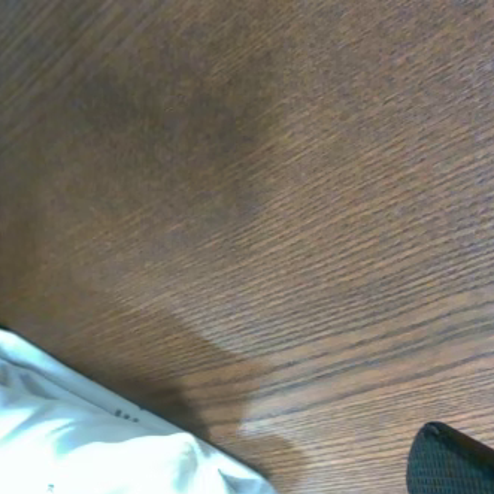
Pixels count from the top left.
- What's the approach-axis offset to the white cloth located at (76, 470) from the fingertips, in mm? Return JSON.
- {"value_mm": 91}
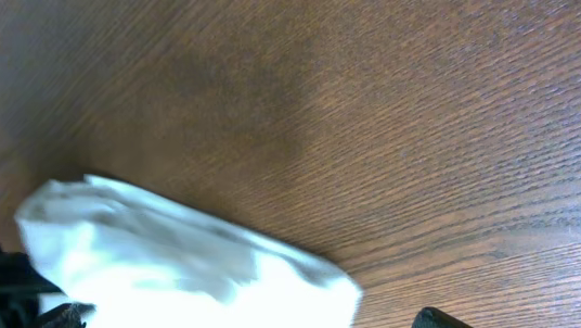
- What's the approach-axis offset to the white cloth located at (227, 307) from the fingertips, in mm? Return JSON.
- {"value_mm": 100}
